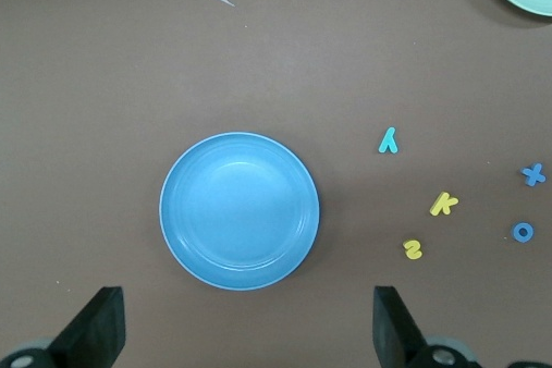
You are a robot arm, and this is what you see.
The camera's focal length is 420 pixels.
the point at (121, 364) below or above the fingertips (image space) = below
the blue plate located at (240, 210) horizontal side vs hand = left
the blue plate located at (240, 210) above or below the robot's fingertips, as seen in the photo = above
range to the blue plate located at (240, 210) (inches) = 21
